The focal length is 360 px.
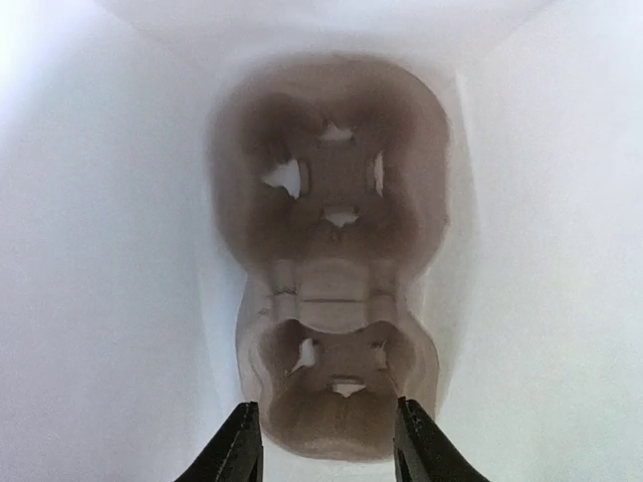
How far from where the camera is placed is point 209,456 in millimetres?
64

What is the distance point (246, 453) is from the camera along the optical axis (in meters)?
0.077
